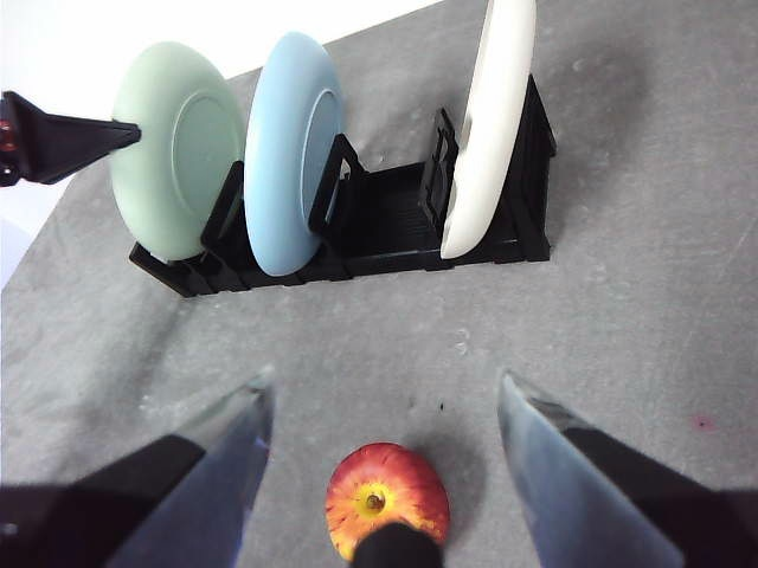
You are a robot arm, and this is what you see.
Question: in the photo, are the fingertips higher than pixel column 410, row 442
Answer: yes

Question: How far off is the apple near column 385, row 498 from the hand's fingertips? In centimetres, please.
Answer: approx 19.3 centimeters

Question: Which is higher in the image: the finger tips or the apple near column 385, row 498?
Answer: the finger tips

